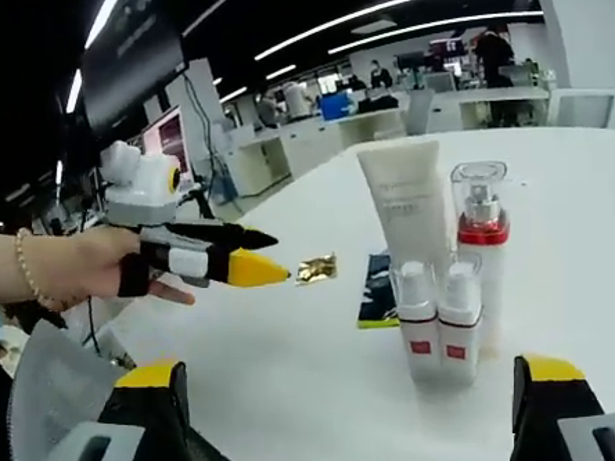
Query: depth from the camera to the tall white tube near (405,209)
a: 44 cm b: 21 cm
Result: b
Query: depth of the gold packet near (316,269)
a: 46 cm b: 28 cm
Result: a
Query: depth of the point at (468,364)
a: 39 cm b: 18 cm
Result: b
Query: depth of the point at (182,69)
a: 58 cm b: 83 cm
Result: a
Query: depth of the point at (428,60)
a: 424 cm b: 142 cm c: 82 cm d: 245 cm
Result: a
